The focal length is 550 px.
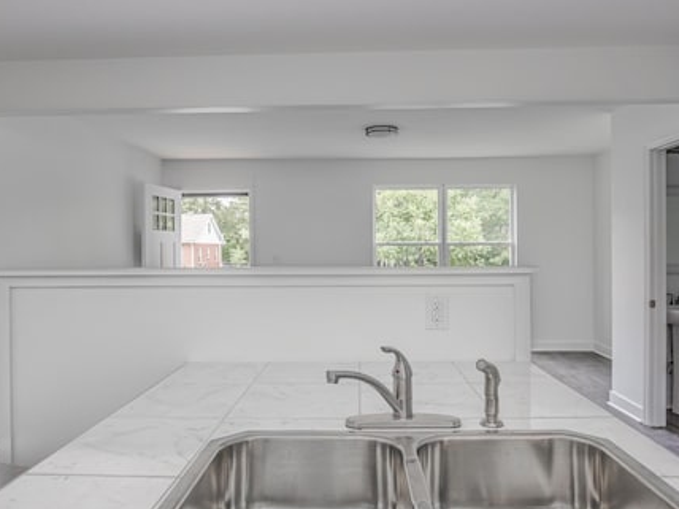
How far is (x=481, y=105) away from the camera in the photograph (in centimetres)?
302

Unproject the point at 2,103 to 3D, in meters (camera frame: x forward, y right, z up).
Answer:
(3.06, -1.87, 0.84)

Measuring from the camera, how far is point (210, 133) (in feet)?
16.3

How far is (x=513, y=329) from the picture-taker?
2003 millimetres

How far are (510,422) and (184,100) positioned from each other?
2468 mm

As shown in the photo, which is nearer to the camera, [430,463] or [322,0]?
[430,463]

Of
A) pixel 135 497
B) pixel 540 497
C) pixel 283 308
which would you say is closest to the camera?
pixel 135 497

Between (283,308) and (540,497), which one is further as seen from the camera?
(283,308)

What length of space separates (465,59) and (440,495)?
95.1 inches

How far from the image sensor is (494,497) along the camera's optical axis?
112 centimetres

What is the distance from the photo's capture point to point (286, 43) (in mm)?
2808

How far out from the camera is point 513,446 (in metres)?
1.15

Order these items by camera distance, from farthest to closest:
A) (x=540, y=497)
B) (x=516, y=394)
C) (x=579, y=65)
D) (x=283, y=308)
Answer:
(x=579, y=65), (x=283, y=308), (x=516, y=394), (x=540, y=497)

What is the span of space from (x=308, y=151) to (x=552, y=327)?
11.2ft

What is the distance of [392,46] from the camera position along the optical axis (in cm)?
286

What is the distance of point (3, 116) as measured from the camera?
3.20 meters

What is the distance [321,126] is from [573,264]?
11.4 feet

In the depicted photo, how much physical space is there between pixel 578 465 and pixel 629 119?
3.49 meters

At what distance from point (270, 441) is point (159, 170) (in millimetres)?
5697

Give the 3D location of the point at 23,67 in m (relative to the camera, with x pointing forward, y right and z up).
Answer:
(3.04, -1.75, 1.03)

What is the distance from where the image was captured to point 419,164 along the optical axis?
6.39 metres

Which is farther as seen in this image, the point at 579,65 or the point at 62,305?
the point at 579,65

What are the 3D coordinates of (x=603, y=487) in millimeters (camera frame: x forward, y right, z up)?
(1062, 507, -448)
